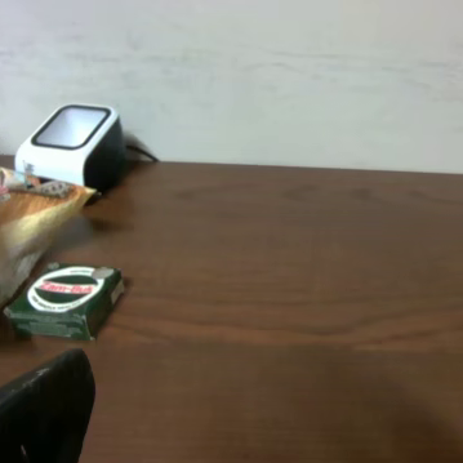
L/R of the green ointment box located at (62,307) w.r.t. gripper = Left.
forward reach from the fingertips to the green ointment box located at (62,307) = 19 cm.
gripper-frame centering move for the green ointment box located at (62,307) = Left 18 cm, down 11 cm.
